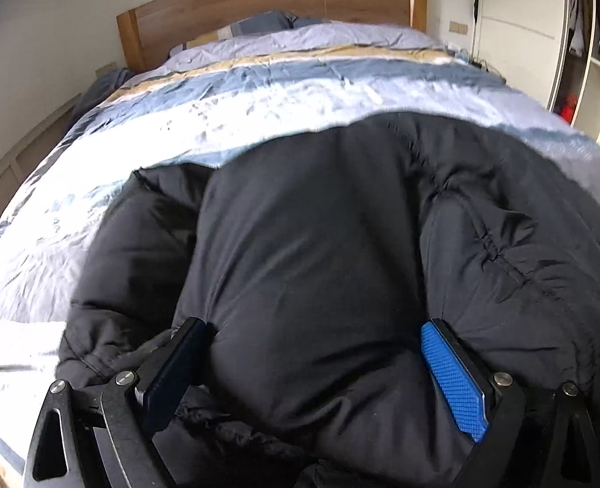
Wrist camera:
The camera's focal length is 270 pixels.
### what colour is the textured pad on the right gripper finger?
bright blue

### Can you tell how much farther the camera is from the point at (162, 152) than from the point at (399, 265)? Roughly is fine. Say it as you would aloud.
Twenty-eight centimetres.

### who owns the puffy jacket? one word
Unknown

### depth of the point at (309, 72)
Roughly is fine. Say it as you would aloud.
Sixty-six centimetres.

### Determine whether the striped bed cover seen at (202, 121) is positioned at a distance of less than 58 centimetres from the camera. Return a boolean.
True

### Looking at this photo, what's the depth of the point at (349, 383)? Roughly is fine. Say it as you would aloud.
Eight centimetres.

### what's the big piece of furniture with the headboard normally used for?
sleeping on

